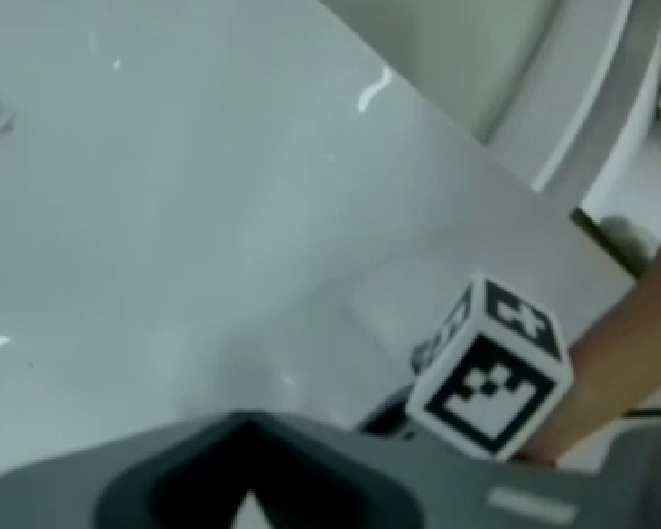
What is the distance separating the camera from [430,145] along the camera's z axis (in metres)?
0.351

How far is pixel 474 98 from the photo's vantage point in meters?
0.707

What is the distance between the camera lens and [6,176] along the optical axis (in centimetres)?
11.1

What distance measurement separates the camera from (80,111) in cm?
14.8

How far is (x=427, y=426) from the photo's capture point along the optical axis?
0.127 meters

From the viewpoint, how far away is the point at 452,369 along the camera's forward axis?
12.9 centimetres
